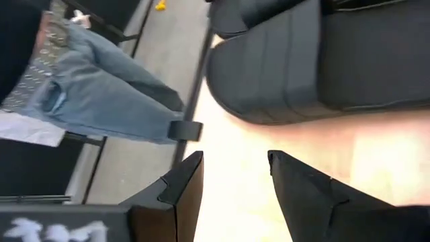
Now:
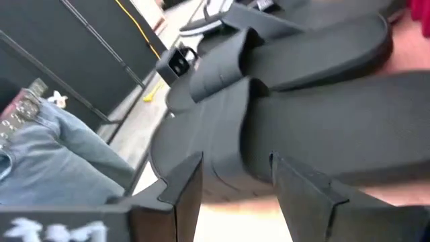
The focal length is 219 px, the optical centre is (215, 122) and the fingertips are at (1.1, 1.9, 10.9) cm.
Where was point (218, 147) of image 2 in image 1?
[291, 79]
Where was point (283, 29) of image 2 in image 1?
out of view
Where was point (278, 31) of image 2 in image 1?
out of view
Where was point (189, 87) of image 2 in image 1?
[238, 7]
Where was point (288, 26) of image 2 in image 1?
out of view
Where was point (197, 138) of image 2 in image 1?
[264, 68]
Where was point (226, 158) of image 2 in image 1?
[301, 91]
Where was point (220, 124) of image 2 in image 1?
[288, 55]
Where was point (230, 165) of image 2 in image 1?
[305, 97]
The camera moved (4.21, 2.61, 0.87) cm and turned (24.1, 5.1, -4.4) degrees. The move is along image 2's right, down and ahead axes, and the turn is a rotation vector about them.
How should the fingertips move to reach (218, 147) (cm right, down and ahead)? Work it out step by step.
In image 1: (291, 79)
Lens distortion: small
Without the rotation = (291, 79) rotated by (-24.1, -5.1, 4.4) degrees = (270, 178)
Disparity in x = 270 - 218 = 52 px
Pixels from centre = 270 - 215 = 55 px
Depth = (focal length × move right - pixels from centre × move ahead) / disparity = (219 × 4.21 - 55 × 0.87) / 52 = (921.99 - 47.85) / 52 = 874.14 / 52 = 16.8 cm
Right of the camera = (x - centre x) × depth / focal length = (218 - 215) × 16.8 / 219 = 0.2 cm
Down from the camera = (y - centre y) × depth / focal length = (147 - 122) × 16.8 / 219 = 1.9 cm
From the fingertips = (right, down, depth) - fingertips = (0.2, 1.9, 16.8) - (1.1, 1.9, 10.9) = (-0.9, 0.0, 5.9) cm
Between the fingers? no
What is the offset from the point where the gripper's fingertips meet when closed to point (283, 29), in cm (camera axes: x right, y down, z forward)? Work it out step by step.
In image 1: out of view, so can't triangulate
Depth by eye ≈ 28.1 cm
Right of the camera = (x - centre x) × depth / focal length = (283 - 215) × 28.1 / 219 = 8.7 cm
Down from the camera = (y - centre y) × depth / focal length = (29 - 122) × 28.1 / 219 = -11.9 cm
From the fingertips = (right, down, depth) - fingertips = (8.7, -11.9, 28.1) - (1.1, 1.9, 10.9) = (7.6, -13.8, 17.2) cm
Between the fingers? no
